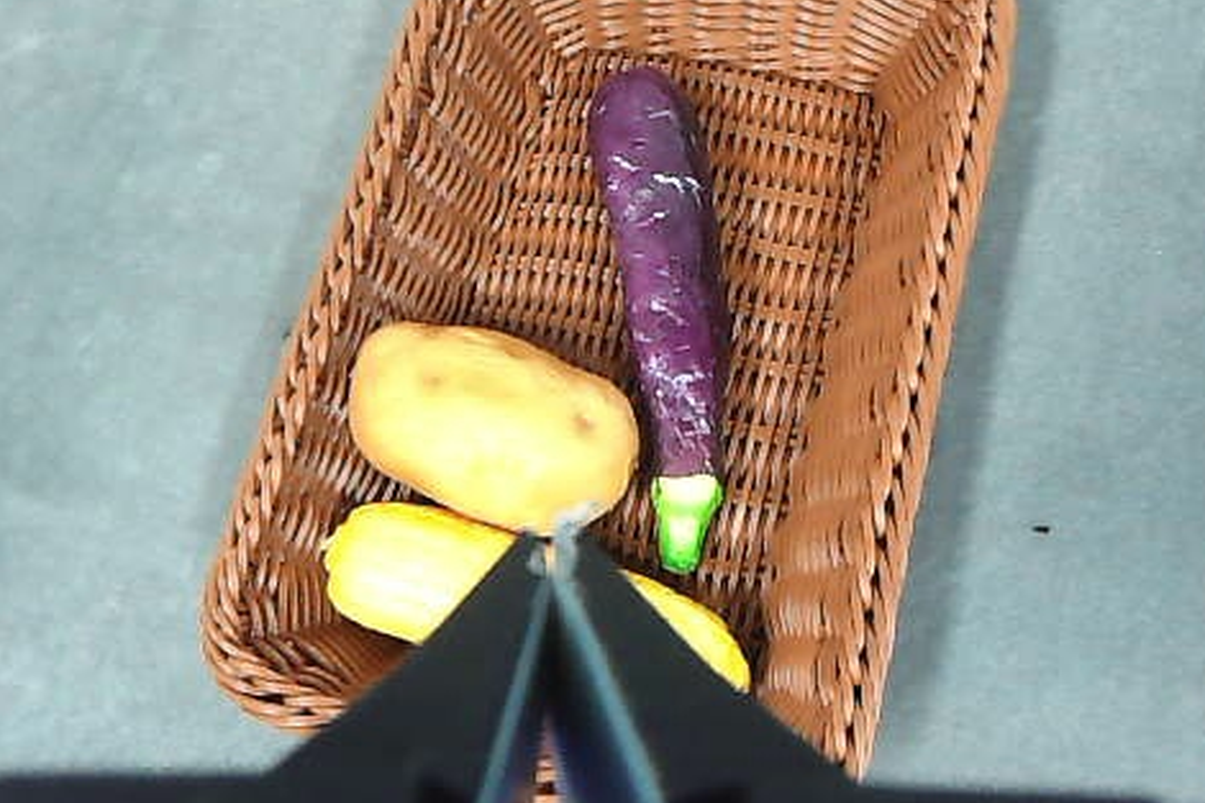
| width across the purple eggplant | 3.2 centimeters |
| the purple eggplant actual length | 15.4 centimeters |
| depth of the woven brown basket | 34.7 centimeters |
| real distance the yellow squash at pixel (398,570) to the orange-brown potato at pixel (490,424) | 5.3 centimeters |
